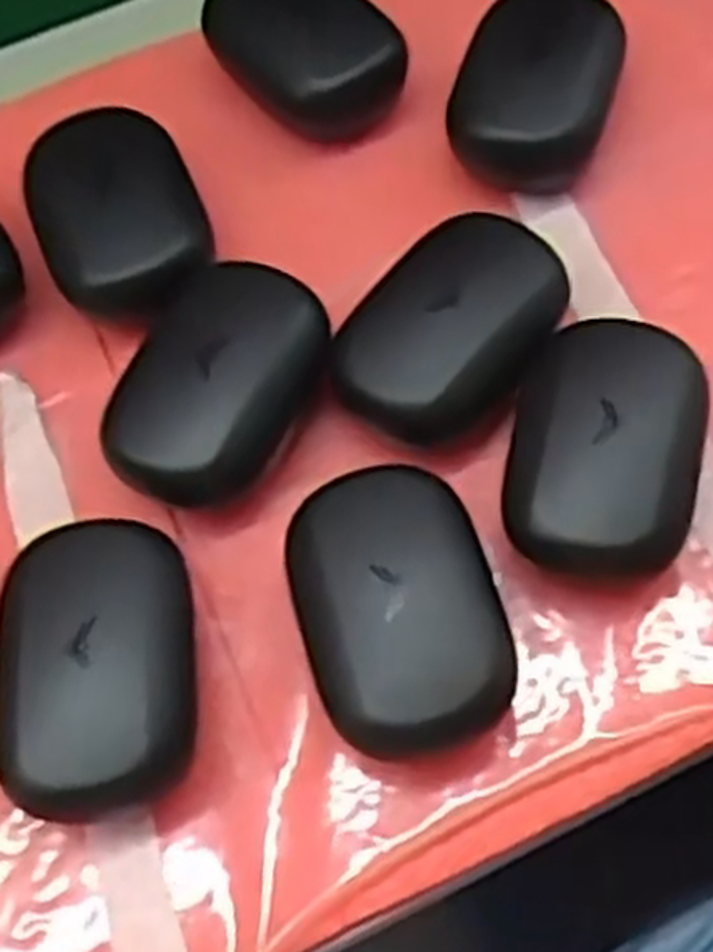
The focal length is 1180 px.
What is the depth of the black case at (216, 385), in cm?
38.5
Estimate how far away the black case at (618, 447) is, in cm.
36.9
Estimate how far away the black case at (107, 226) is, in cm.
41.7
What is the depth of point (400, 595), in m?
0.331
